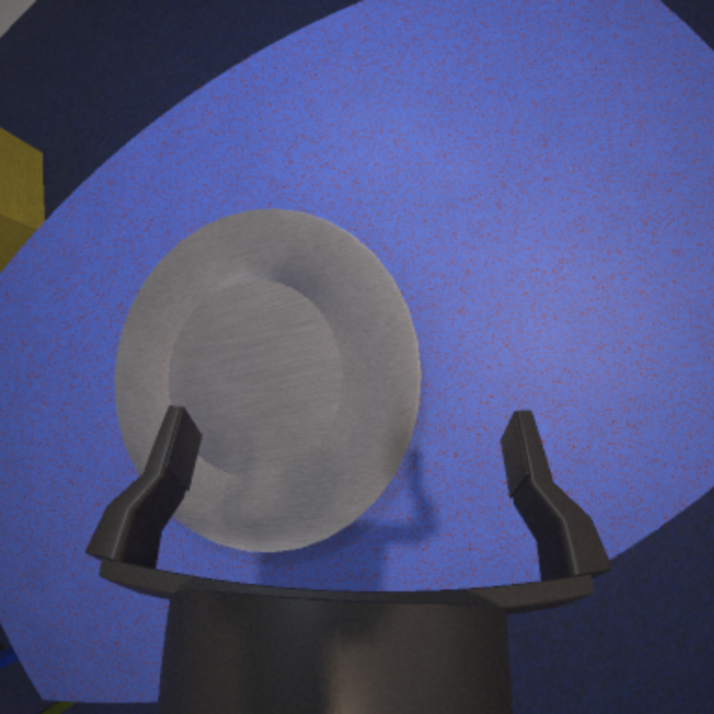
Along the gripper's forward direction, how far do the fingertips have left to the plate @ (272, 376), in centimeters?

approximately 11.5cm

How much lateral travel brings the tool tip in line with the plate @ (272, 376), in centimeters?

6.9cm left

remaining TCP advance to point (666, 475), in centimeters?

approximately 2.7cm

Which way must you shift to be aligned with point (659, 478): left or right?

right

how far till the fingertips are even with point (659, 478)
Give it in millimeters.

approximately 26mm

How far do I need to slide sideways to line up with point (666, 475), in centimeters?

22.0cm right

